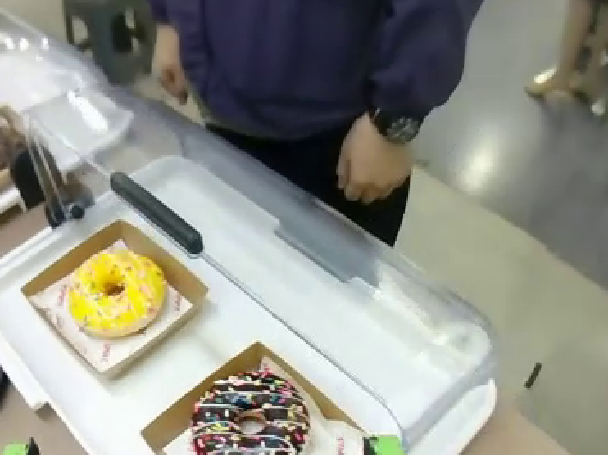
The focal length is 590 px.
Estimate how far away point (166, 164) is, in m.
0.45
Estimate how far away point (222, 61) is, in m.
0.73
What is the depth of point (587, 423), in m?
1.30
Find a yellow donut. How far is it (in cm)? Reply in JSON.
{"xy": [117, 293], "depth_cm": 55.5}
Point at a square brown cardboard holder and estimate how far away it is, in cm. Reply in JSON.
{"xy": [182, 279], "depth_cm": 56.4}
